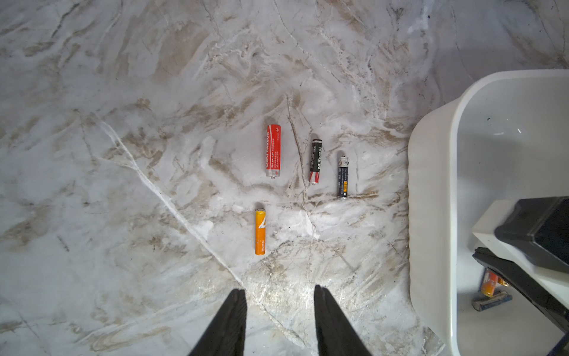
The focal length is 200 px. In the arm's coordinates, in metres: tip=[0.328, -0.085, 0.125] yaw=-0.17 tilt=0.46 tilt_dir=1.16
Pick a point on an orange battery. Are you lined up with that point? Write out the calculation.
Orange battery: pixel (259, 214)
Where the gripper would land: (267, 234)
Offset right in the picture ≈ -0.009 m
Offset up in the picture ≈ 0.021 m
Picture right, in the arm's axes = (cos(yaw), sin(yaw)) = (cos(-0.17), sin(-0.17)) = (0.986, -0.169)
Picture up, in the arm's axes = (-sin(yaw), cos(yaw)) = (0.169, 0.986)
Move = offset right × picture right + offset up × picture up = -0.009 × (0.986, -0.169) + 0.021 × (0.169, 0.986) = (-0.005, 0.022) m
Target = tip + move = (0.328, -0.085) + (-0.005, 0.022) = (0.323, -0.063) m
Length of the move = √((-0.005)² + 0.022²) = 0.023 m
Lined up (within 0.02 m)? 0.023 ≥ 0.02, so no
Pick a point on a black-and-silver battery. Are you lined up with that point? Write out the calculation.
Black-and-silver battery: pixel (342, 163)
Where the gripper would land: (267, 234)
Offset right in the picture ≈ 0.076 m
Offset up in the picture ≈ 0.069 m
Picture right, in the arm's axes = (cos(yaw), sin(yaw)) = (cos(-0.17), sin(-0.17)) = (0.986, -0.169)
Picture up, in the arm's axes = (-sin(yaw), cos(yaw)) = (0.169, 0.986)
Move = offset right × picture right + offset up × picture up = 0.076 × (0.986, -0.169) + 0.069 × (0.169, 0.986) = (0.087, 0.055) m
Target = tip + move = (0.328, -0.085) + (0.087, 0.055) = (0.415, -0.030) m
Length of the move = √(0.087² + 0.055²) = 0.103 m
Lined up (within 0.02 m)? 0.103 ≥ 0.02, so no
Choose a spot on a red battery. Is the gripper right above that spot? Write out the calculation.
Red battery: pixel (273, 130)
Where the gripper would land: (267, 234)
Offset right in the picture ≈ 0.004 m
Offset up in the picture ≈ 0.098 m
Picture right, in the arm's axes = (cos(yaw), sin(yaw)) = (cos(-0.17), sin(-0.17)) = (0.986, -0.169)
Picture up, in the arm's axes = (-sin(yaw), cos(yaw)) = (0.169, 0.986)
Move = offset right × picture right + offset up × picture up = 0.004 × (0.986, -0.169) + 0.098 × (0.169, 0.986) = (0.021, 0.096) m
Target = tip + move = (0.328, -0.085) + (0.021, 0.096) = (0.349, 0.011) m
Length of the move = √(0.021² + 0.096²) = 0.098 m
Lined up (within 0.02 m)? 0.098 ≥ 0.02, so no
